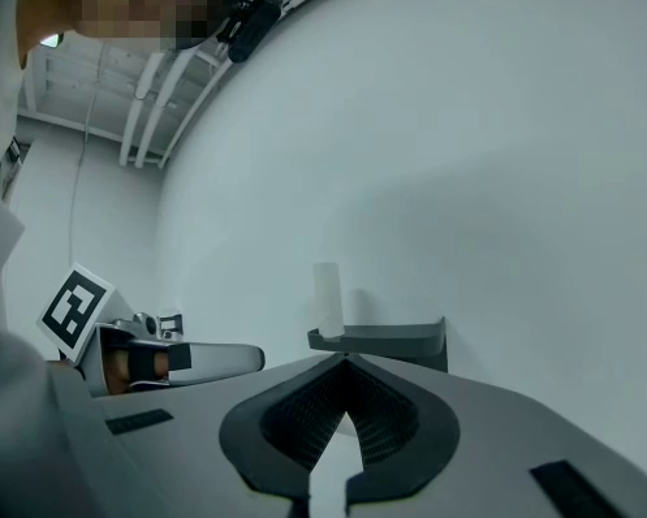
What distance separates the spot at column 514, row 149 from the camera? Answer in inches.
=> approx. 7 inches
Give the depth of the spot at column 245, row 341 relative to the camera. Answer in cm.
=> approx. 50 centimetres
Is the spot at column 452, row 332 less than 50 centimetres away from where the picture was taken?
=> yes
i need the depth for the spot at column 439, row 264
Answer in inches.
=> approx. 9 inches
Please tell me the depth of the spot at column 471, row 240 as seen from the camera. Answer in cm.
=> approx. 21 centimetres
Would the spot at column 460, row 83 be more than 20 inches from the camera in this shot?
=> no
